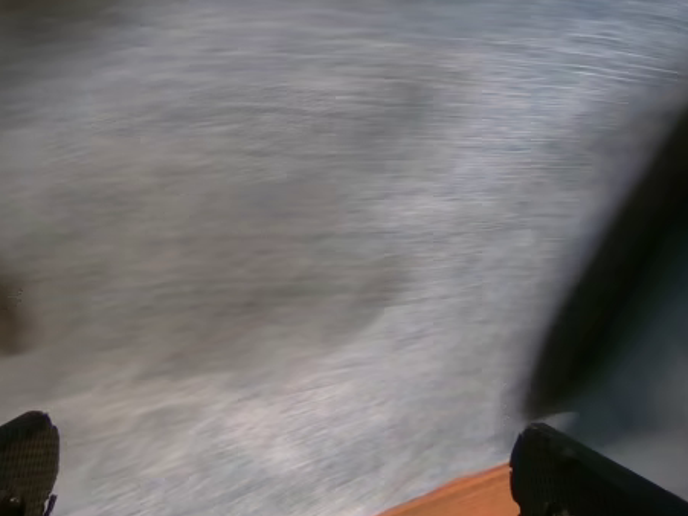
Distance of point (581, 470) from the lens, in centimetres?
Answer: around 7.8 cm
Distance of point (429, 31) from the lens, in centimetres?
Answer: around 9.8 cm
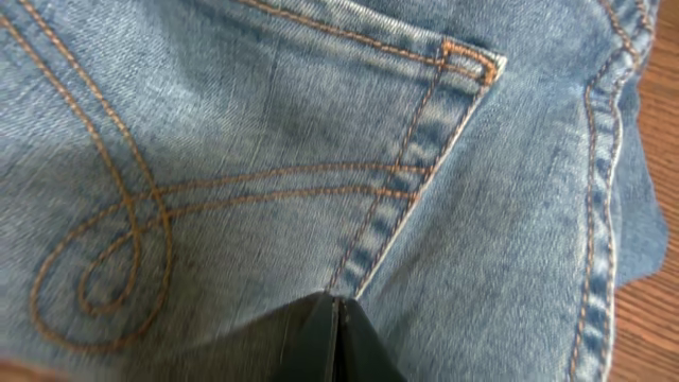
Distance of point (347, 94) from the lens, in centimetres?
Answer: around 12.0 cm
Distance of point (485, 143) from the lens, in centimetres?
Answer: around 12.8 cm
